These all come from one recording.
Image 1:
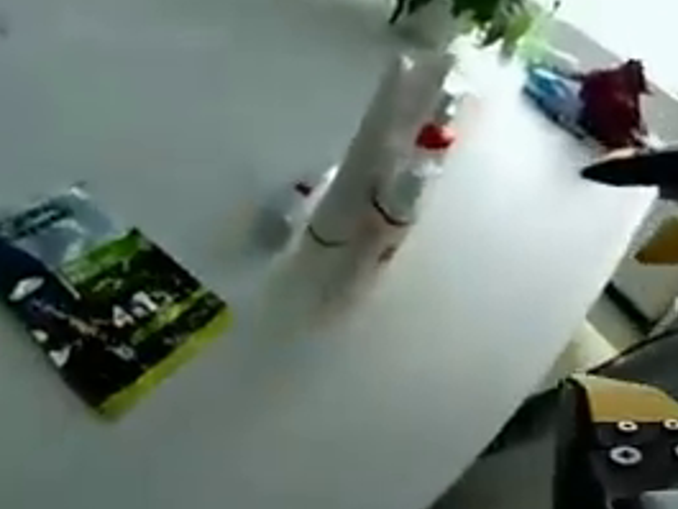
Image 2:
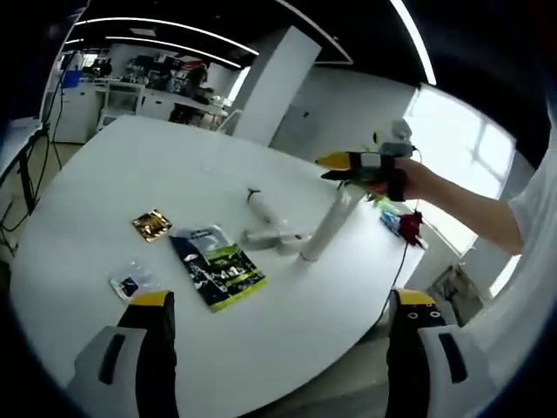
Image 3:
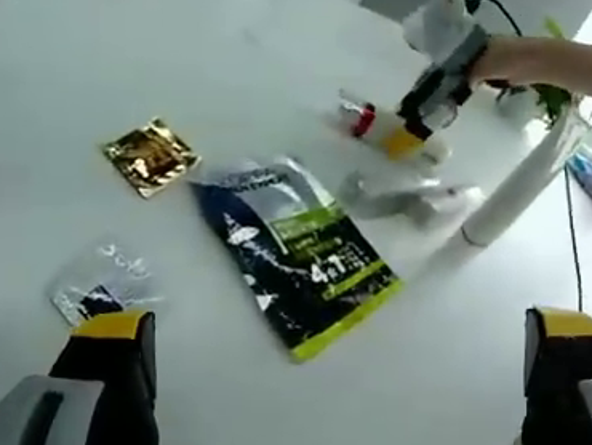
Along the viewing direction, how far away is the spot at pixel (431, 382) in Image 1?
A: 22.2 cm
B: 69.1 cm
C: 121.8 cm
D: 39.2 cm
D
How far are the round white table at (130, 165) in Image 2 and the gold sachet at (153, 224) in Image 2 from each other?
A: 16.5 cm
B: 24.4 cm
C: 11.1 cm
B
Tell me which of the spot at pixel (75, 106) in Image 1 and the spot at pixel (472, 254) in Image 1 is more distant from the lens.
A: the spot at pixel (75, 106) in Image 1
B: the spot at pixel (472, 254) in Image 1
B
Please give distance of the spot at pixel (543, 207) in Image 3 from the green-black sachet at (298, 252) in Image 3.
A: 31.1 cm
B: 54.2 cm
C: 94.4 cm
B
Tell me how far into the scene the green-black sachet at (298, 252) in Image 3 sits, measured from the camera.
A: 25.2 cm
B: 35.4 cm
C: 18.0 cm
A
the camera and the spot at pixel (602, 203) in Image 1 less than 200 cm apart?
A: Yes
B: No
A
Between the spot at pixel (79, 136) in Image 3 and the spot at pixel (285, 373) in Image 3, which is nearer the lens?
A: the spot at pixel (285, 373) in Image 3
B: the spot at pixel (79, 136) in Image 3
A
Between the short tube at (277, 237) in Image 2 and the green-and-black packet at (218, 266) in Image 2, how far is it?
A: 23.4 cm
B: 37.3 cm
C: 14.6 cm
C
